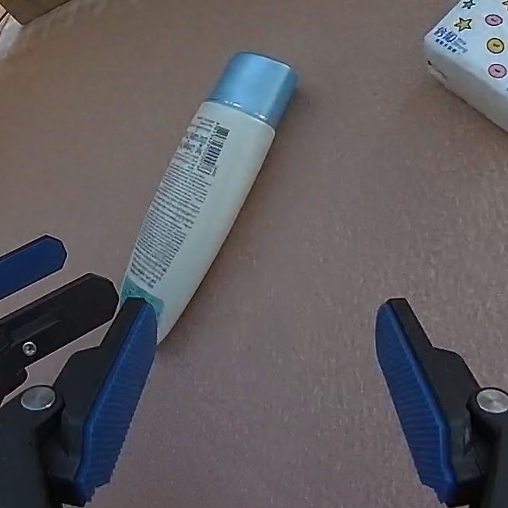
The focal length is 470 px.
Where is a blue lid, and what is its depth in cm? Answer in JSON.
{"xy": [255, 82], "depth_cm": 20.8}
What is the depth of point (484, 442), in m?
0.067
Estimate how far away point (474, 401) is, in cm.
7.4
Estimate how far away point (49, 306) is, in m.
0.146
